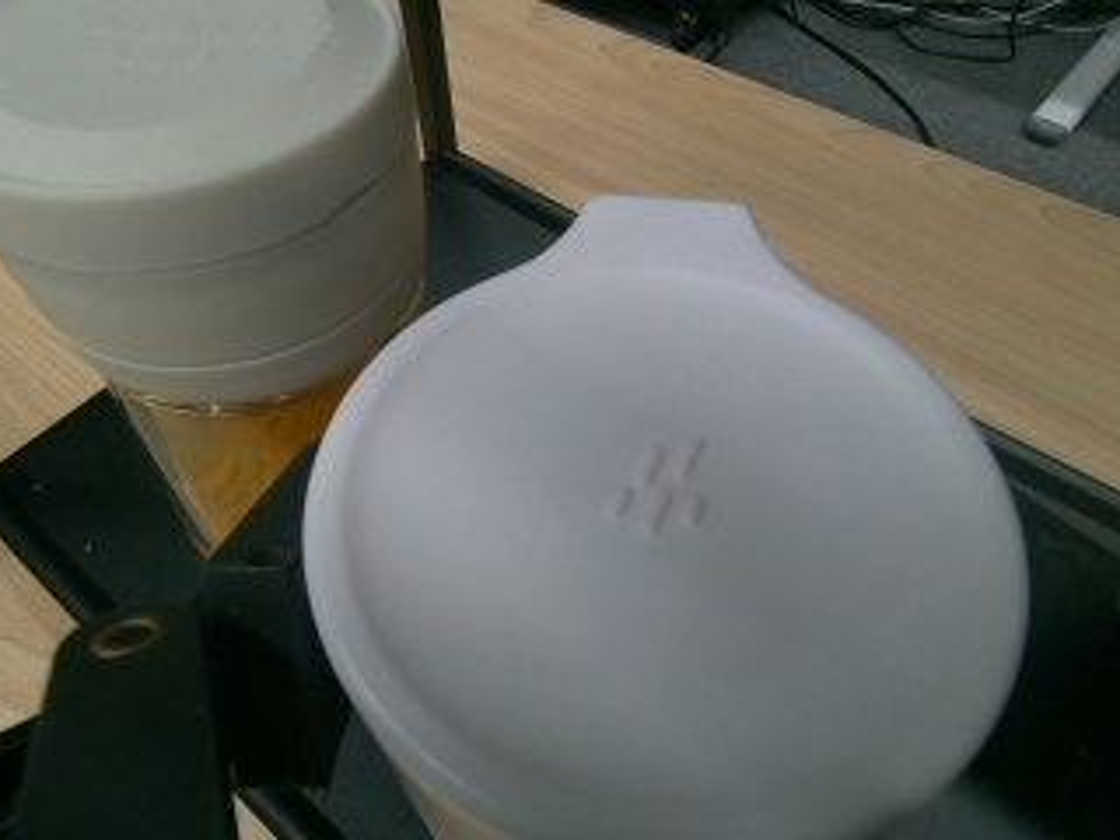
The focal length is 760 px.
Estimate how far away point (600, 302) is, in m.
0.067
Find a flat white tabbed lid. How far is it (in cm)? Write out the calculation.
Position in the image: (659, 526)
Endpoints: (306, 517), (1013, 517)
Span in the image = 1013 - 306 = 707 px
Real span ≈ 5.2 cm
Depth = focal length * real span / span in the image = 760 * 5.2 / 707 = 5.6 cm
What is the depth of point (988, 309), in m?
0.273
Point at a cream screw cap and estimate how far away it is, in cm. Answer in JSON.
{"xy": [173, 159], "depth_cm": 7.7}
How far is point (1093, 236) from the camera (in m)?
0.295
